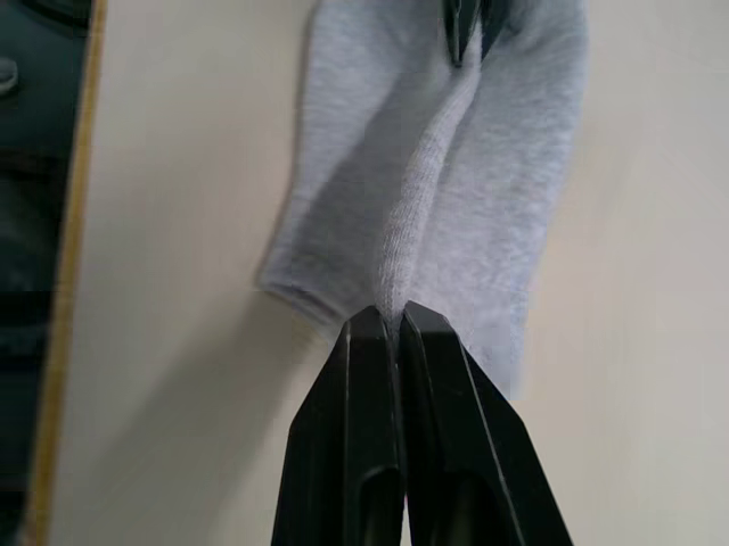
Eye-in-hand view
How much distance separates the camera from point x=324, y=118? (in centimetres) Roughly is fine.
Somewhere near 17 centimetres.

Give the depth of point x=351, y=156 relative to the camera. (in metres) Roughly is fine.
I'd estimate 0.16 metres.

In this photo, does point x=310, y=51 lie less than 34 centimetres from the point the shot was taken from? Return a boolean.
True

